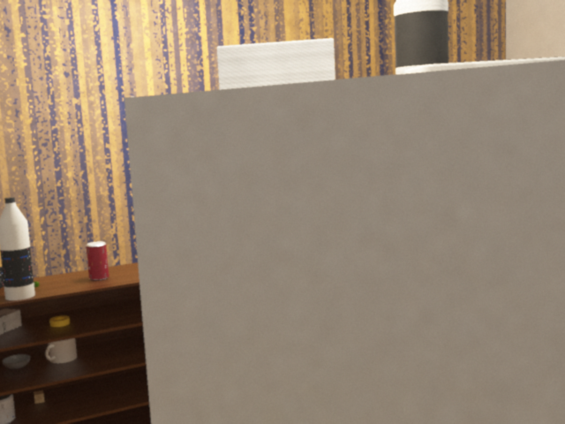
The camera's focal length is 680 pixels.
[INFO] the block near (275, 63) to the point at (8, 230) straight line: 61.7 in
[INFO] the point at (294, 71) to the point at (176, 214) straight line: 7.5 in
[INFO] the point at (450, 248) to the point at (274, 282) straight line: 6.7 in
[INFO] measured depth of the point at (8, 230): 79.7 in
[INFO] sensor-to-block near (275, 63) distance: 27.8 in
